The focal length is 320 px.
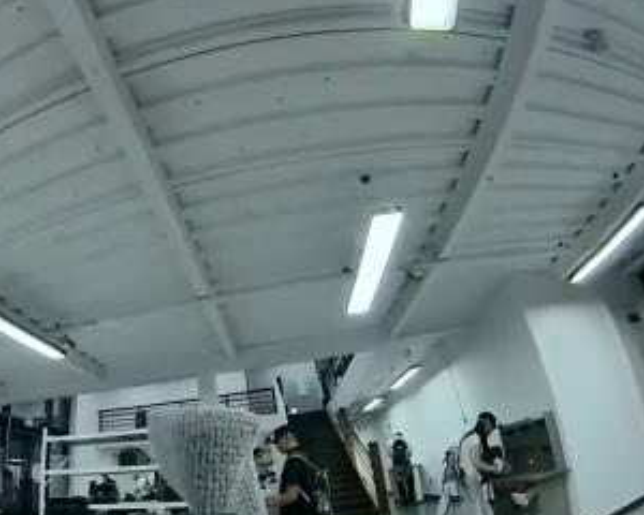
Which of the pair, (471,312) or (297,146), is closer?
(297,146)

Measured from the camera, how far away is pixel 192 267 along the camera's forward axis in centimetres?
231.5

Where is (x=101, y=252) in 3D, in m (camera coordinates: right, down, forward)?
(-1.647, -0.130, 2.163)

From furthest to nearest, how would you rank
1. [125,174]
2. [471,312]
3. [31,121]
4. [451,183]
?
[471,312], [451,183], [125,174], [31,121]

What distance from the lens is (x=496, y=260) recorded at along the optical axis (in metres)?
3.64

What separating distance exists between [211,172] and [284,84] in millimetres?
671

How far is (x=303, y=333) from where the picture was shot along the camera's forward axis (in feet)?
13.80

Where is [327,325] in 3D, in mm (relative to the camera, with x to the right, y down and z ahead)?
(87, 833, 4145)

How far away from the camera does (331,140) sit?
2113 millimetres

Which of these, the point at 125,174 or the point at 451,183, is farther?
the point at 451,183

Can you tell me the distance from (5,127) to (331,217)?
2.22 m

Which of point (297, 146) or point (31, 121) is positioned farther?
point (297, 146)

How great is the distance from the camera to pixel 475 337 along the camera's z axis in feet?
14.96

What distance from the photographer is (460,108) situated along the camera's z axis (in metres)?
2.15

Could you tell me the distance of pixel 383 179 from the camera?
8.125 feet

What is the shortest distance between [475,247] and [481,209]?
1.918ft

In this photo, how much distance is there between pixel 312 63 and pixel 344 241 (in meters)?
1.51

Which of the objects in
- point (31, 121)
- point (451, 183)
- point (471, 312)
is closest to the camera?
point (31, 121)

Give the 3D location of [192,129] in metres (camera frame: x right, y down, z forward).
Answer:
(-0.669, -0.744, 1.753)

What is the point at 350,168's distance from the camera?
232.0 cm

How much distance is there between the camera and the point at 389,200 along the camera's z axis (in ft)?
8.75

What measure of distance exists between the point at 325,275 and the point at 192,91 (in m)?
2.04

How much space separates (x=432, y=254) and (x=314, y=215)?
122.5 cm
